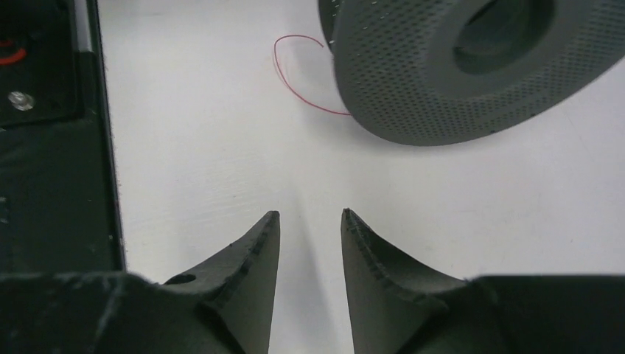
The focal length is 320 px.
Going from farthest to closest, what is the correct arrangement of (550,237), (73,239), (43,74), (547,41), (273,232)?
1. (550,237)
2. (43,74)
3. (73,239)
4. (547,41)
5. (273,232)

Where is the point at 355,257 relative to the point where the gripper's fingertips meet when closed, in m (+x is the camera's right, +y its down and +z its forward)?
(0.014, 0.006, -0.051)

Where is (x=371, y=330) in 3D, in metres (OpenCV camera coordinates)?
(0.014, 0.035, 0.074)

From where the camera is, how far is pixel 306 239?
0.251m

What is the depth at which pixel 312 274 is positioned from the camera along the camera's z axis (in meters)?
0.243

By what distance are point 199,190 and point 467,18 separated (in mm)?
211

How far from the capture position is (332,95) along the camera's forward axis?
0.299m

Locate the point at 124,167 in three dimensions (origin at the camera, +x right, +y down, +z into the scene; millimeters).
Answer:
(-146, -10, 245)

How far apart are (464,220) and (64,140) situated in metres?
0.335

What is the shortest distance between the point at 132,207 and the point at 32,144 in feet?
0.296

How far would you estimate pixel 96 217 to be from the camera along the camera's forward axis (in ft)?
0.753

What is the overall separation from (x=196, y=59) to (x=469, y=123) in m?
0.238

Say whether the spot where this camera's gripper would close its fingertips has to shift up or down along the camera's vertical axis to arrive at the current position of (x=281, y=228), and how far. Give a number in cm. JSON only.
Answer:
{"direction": "down", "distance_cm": 2.1}

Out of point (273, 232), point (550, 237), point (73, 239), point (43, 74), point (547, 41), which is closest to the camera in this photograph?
point (273, 232)

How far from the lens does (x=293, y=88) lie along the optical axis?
294 mm

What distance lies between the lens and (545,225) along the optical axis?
0.294 meters

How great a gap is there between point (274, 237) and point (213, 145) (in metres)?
0.161

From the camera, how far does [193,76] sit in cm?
28.1

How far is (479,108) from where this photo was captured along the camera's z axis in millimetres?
224

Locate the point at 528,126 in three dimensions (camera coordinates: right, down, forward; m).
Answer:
(0.224, -0.056, 0.329)

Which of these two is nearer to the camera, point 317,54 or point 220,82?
point 220,82

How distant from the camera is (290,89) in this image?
294 mm

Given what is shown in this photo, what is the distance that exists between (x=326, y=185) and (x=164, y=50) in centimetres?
18.9

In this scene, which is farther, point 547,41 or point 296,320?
point 296,320

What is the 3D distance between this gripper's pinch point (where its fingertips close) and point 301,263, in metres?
0.106

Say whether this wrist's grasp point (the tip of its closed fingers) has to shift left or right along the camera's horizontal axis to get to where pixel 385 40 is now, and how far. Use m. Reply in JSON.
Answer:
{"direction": "right", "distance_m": 0.040}

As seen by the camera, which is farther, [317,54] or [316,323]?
[317,54]
